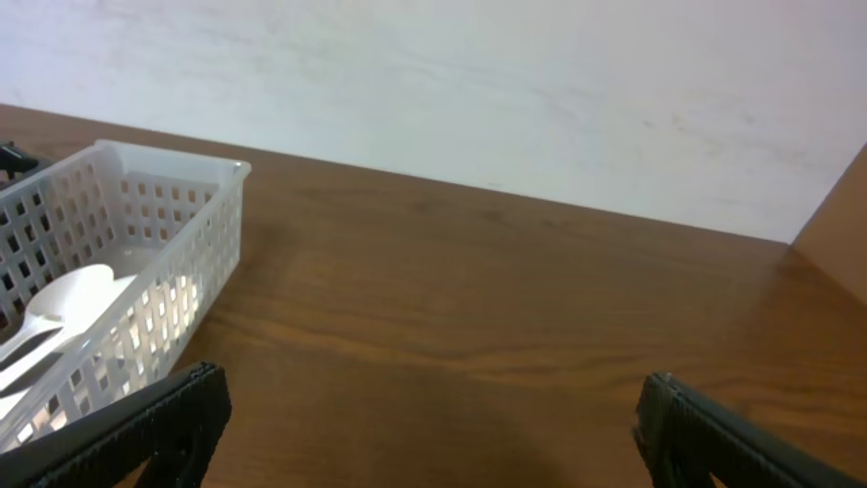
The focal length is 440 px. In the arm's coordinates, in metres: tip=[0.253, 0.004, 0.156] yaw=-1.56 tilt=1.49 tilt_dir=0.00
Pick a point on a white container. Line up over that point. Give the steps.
White container: pixel (130, 208)
Where the gripper would land: below the image
Error right in the image ≈ -0.244 m
Error up in the image ≈ 0.269 m
Image right, in the arm's axes = (cos(yaw), sin(yaw)) = (cos(-1.56), sin(-1.56)) = (0.011, -1.000)
Image up, in the arm's axes = (-sin(yaw), cos(yaw)) = (1.000, 0.011)
Move = error right · image right + error up · image up = -0.244 · (0.011, -1.000) + 0.269 · (1.000, 0.011) = (0.266, 0.247) m
Target = tip + move = (0.253, 0.004) + (0.266, 0.247) = (0.519, 0.251) m
Distance to move = √(0.266² + 0.247²) = 0.363 m
Lined up to begin with (within 0.02 m)? 0.363 ≥ 0.02, so no
